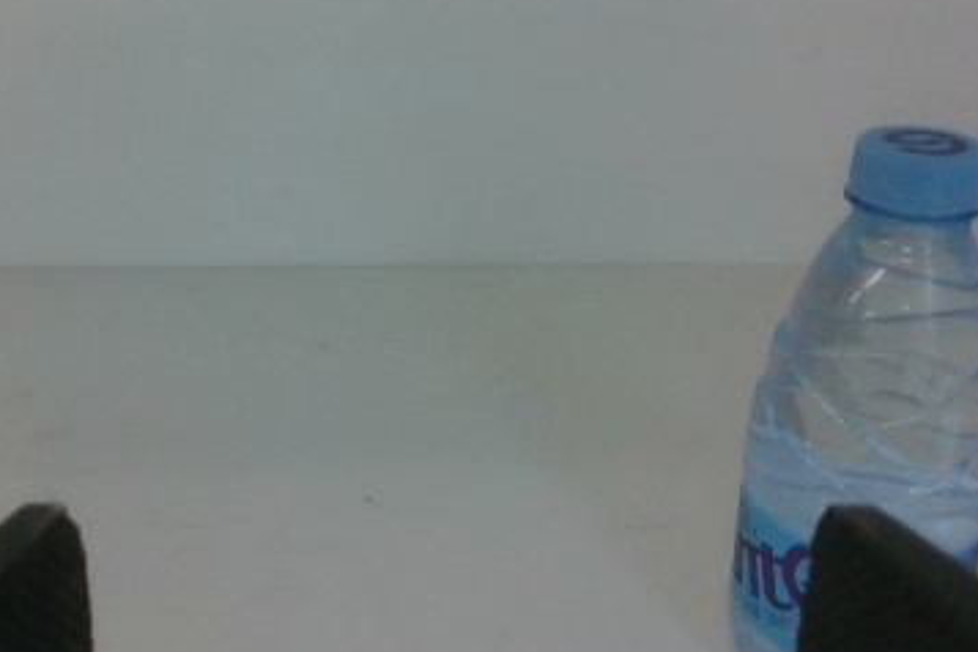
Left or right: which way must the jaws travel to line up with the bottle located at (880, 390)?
Right.
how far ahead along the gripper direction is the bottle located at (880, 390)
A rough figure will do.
7 inches.
